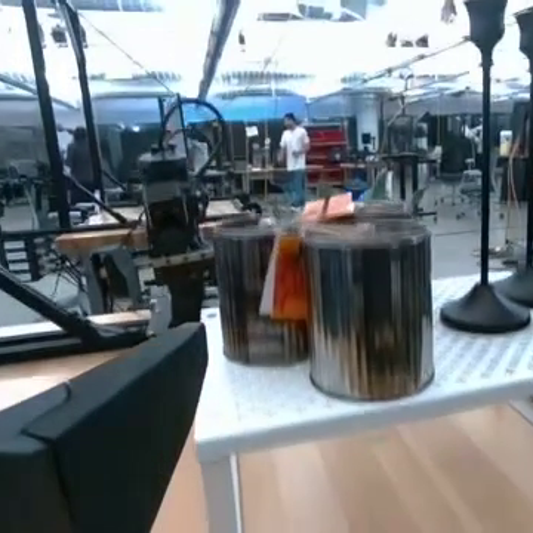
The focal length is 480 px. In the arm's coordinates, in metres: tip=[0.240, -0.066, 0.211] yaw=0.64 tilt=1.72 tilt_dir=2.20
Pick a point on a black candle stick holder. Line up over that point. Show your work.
Black candle stick holder: at (483, 311)
Going straight down, the gripper lands: below the picture
Error right in the picture ≈ 0.095 m
Error up in the picture ≈ 0.243 m
Picture right, in the arm's axes = (cos(yaw), sin(yaw)) = (cos(0.64), sin(0.64)) = (0.802, 0.597)
Picture up, in the arm's axes = (-sin(yaw), cos(yaw)) = (-0.597, 0.802)
Move = error right · picture right + error up · picture up = 0.095 · (0.802, 0.597) + 0.243 · (-0.597, 0.802) = (-0.069, 0.252) m
Goal = tip + move = (0.240, -0.066) + (-0.069, 0.252) = (0.171, 0.186) m
Distance to move = √((-0.069)² + 0.252²) = 0.261 m
Already lined up (within 0.02 m)? 0.261 ≥ 0.02, so no
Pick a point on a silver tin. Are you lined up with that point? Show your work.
Silver tin: at (367, 259)
Going straight down, the gripper lands: below the picture
Error right in the picture ≈ 0.005 m
Error up in the picture ≈ 0.142 m
Picture right, in the arm's axes = (cos(yaw), sin(yaw)) = (cos(0.64), sin(0.64)) = (0.802, 0.597)
Picture up, in the arm's axes = (-sin(yaw), cos(yaw)) = (-0.597, 0.802)
Move = error right · picture right + error up · picture up = 0.005 · (0.802, 0.597) + 0.142 · (-0.597, 0.802) = (-0.081, 0.117) m
Goal = tip + move = (0.240, -0.066) + (-0.081, 0.117) = (0.159, 0.051) m
Distance to move = √((-0.081)² + 0.117²) = 0.142 m
Lined up (within 0.02 m)? 0.142 ≥ 0.02, so no
